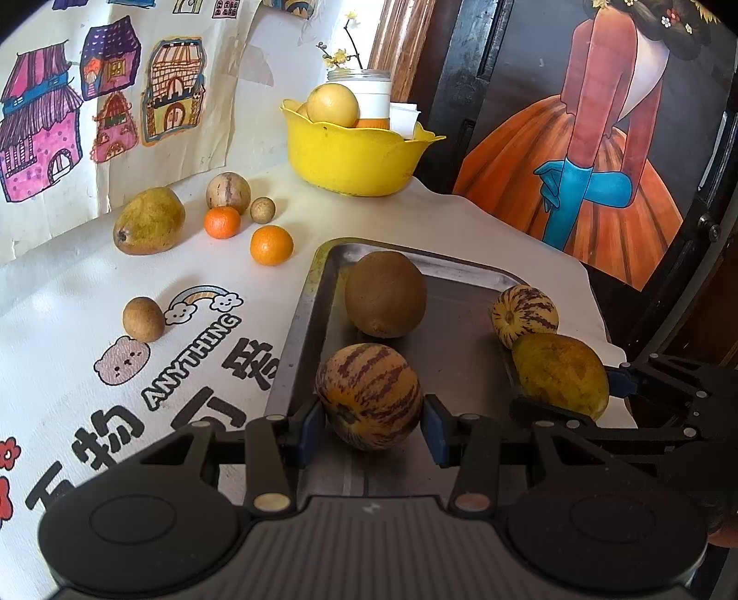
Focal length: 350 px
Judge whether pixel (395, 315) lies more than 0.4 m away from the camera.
no

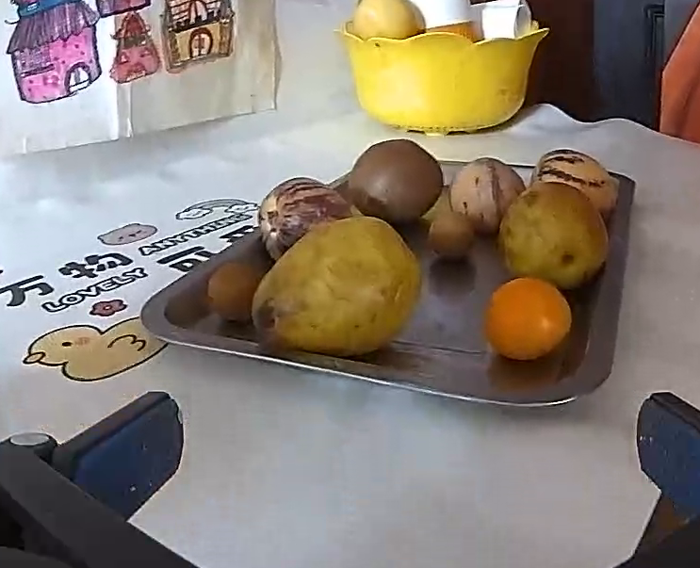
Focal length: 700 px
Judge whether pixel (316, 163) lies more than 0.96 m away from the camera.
no

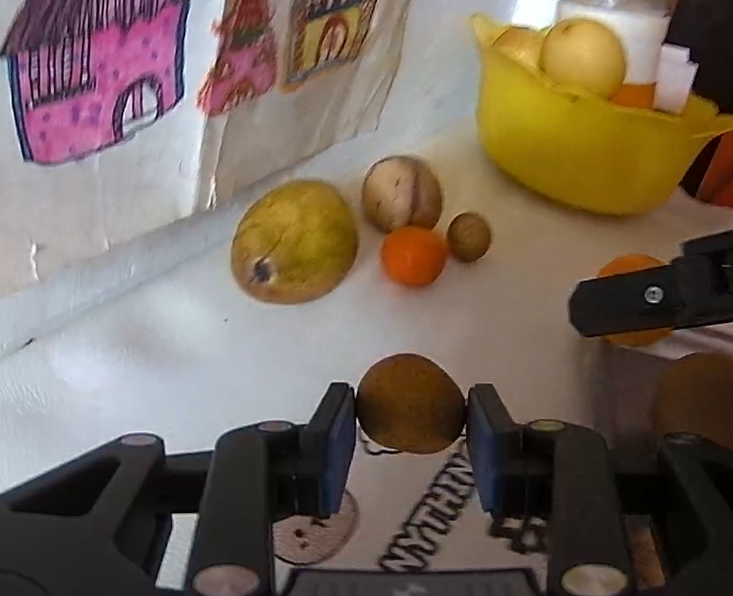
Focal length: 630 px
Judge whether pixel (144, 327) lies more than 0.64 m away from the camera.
no

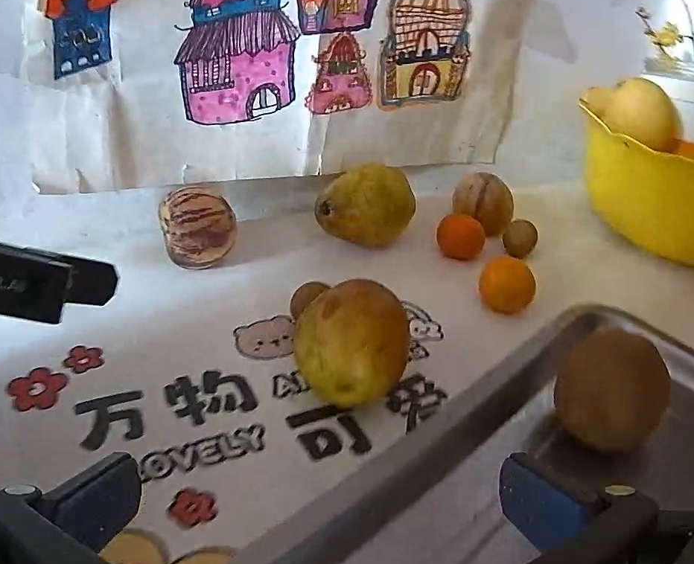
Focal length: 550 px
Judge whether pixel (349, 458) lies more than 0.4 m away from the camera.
no

